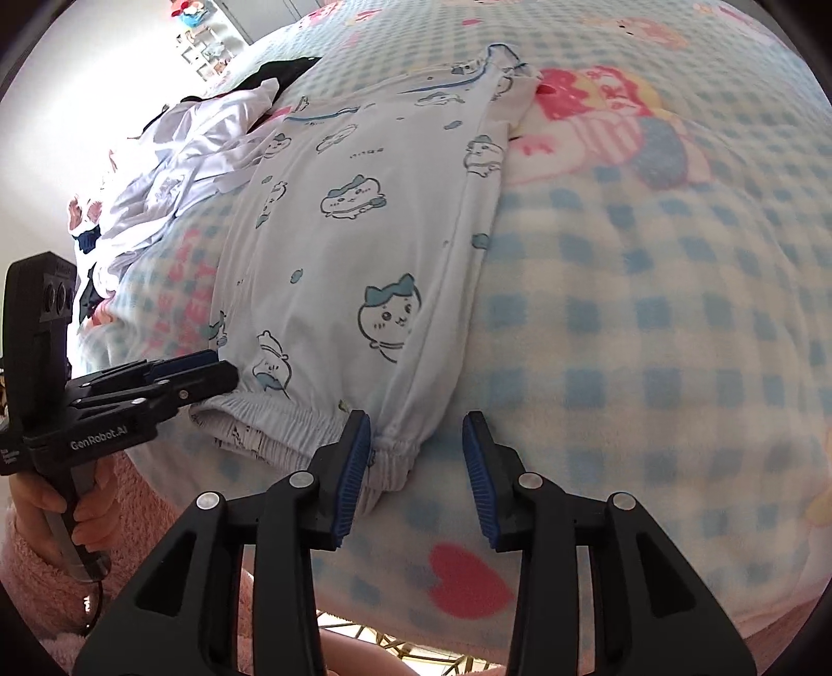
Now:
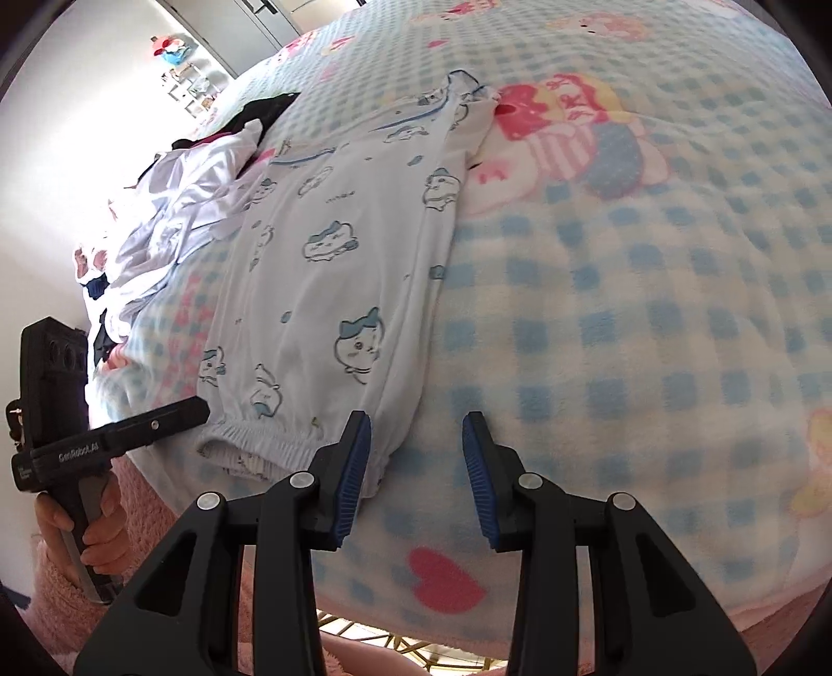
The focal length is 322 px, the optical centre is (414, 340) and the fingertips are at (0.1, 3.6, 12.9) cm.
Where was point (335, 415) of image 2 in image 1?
[357, 395]
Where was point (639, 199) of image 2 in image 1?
[686, 194]
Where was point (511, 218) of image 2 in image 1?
[561, 192]
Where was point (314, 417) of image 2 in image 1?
[335, 396]
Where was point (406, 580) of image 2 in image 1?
[423, 580]
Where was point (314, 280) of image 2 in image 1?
[334, 239]
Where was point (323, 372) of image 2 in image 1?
[342, 344]
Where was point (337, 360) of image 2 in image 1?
[360, 331]
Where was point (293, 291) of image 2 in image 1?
[308, 251]
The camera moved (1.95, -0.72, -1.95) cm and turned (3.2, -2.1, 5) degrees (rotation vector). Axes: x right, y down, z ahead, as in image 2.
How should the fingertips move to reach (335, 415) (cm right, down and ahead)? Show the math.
Match in image 1: (357, 395)
Lens distortion: small
Corrected for the turn = (357, 395) rotated by (-3.2, 2.1, -5) degrees = (374, 418)
Disparity in x = 374 − 335 = 39 px
Pixels from centre = 374 − 414 = -40 px
Depth = (focal length × move right − pixels from centre × move ahead) ÷ disparity = (322 × 1.95 − (-40) × (-1.95)) ÷ 39 = (627.9 − 78) ÷ 39 = 549.9 ÷ 39 = 14.1 cm
Right of the camera ≈ -3.6 cm
Down from the camera ≈ 3.4 cm
Offset = (right, down, depth) − fingertips = (-3.6, 3.4, 14.1) − (0.1, 3.6, 12.9) = (-3.7, -0.2, 1.2) cm
Is that point where the fingertips would close? maybe
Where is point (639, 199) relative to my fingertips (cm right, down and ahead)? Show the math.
Match in image 1: (686, 194)
Lens distortion: too large to triangulate
Depth ≈ 12.6 cm
Right of the camera ≈ 11.8 cm
Down from the camera ≈ -7.4 cm
Offset = (right, down, depth) − fingertips = (11.8, -7.4, 12.6) − (0.1, 3.6, 12.9) = (11.7, -11.0, -0.3) cm
Is that point where the fingertips would close? no
